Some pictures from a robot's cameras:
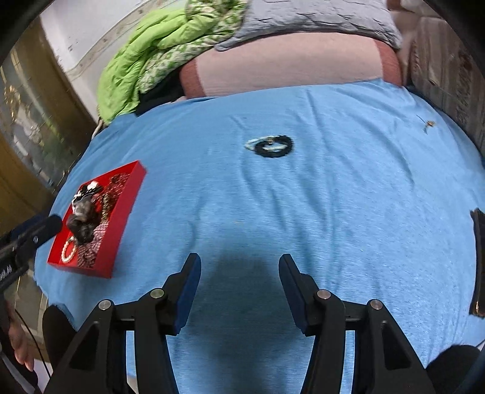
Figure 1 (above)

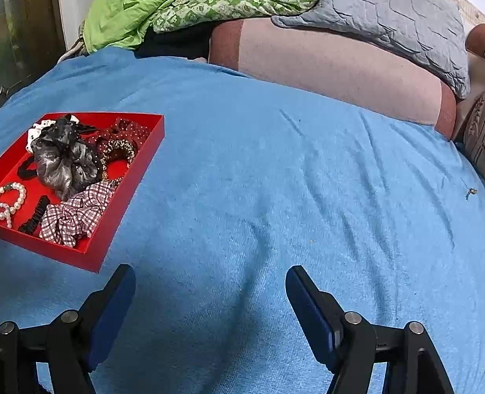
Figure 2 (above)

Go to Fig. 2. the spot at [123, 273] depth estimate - 9 centimetres
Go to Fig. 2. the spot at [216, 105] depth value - 43 centimetres
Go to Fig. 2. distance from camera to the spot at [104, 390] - 11 centimetres
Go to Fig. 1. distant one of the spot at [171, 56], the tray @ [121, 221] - the spot at [171, 56]
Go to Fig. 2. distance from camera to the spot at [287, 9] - 49 centimetres
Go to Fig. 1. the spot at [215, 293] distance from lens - 17 centimetres
